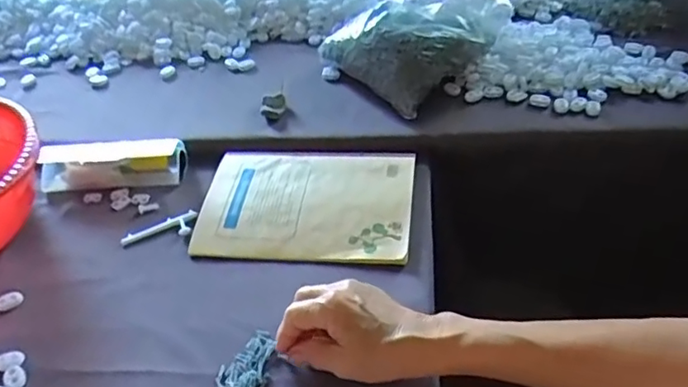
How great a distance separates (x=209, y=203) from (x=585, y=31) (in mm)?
518

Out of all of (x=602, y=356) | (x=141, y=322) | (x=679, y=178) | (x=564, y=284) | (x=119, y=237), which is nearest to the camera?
(x=602, y=356)

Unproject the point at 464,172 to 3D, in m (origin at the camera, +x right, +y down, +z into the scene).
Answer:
(0.147, -0.025, 0.715)

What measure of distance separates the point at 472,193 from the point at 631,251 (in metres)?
0.245

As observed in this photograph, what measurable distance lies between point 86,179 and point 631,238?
68.0 cm

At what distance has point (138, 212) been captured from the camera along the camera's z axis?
630 millimetres

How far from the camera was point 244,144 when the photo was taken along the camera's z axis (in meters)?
0.667

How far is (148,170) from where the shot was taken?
2.203 ft

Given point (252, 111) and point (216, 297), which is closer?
point (216, 297)

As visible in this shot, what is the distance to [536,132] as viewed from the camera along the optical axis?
0.628 metres

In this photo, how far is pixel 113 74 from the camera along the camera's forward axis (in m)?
0.831

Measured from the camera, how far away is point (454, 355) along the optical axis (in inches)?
15.74

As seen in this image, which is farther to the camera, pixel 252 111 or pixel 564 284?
pixel 564 284

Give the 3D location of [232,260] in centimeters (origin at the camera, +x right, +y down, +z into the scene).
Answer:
(-10.5, 6.4, 56.0)

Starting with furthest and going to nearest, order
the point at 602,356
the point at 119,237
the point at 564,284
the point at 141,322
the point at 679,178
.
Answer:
1. the point at 564,284
2. the point at 679,178
3. the point at 119,237
4. the point at 141,322
5. the point at 602,356

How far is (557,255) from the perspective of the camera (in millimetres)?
823

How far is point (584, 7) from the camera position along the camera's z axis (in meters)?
0.815

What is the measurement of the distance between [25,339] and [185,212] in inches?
7.20

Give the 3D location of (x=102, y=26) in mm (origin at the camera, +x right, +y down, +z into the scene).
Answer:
(-353, -242, 882)

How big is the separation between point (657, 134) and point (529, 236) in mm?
235

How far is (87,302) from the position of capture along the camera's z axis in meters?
0.545

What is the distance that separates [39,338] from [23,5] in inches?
25.69

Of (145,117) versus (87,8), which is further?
(87,8)
